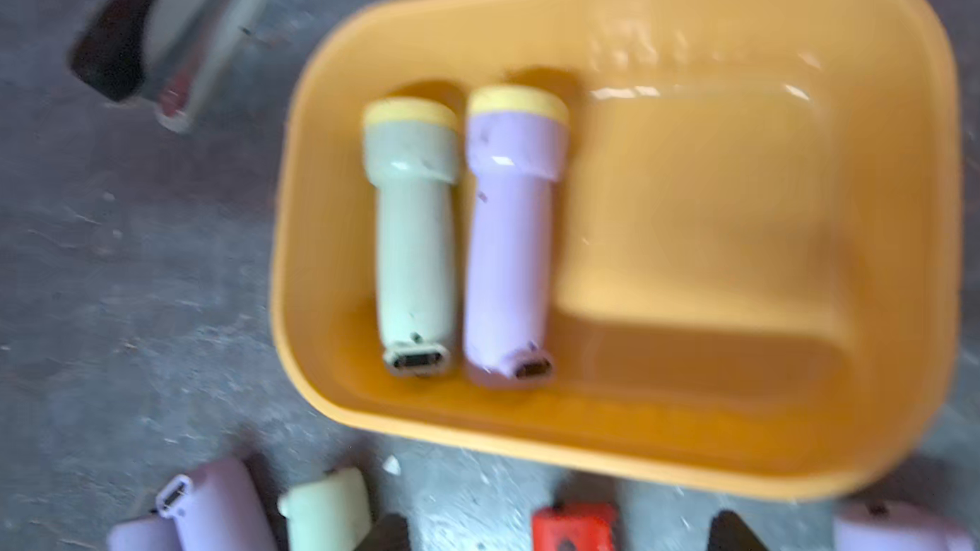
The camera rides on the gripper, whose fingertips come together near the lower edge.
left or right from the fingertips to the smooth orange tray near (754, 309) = right
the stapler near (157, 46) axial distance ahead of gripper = 9.7 in
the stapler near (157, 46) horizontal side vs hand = left
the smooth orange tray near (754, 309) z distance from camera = 8.1 in
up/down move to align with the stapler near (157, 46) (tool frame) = up: 2.9 in
